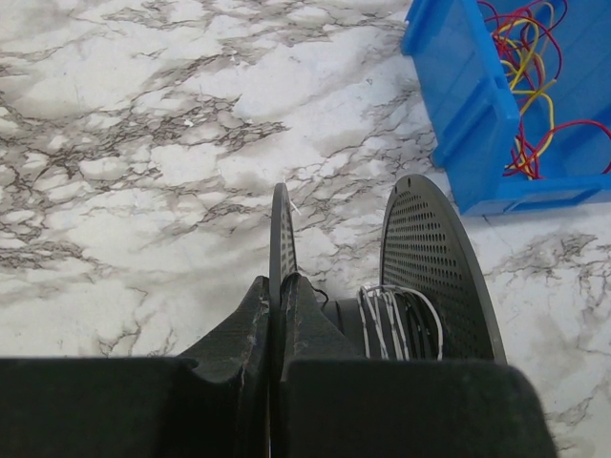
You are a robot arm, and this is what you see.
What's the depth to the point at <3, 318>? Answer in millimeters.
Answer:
about 299 millimeters
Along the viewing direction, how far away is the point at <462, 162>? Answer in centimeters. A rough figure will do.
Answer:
about 36 centimeters
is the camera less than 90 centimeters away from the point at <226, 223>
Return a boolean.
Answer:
true
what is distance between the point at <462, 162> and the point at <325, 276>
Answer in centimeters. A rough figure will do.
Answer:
about 15 centimeters
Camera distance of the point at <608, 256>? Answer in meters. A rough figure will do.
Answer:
about 0.38 meters
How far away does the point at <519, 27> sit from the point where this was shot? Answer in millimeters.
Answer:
about 422 millimeters
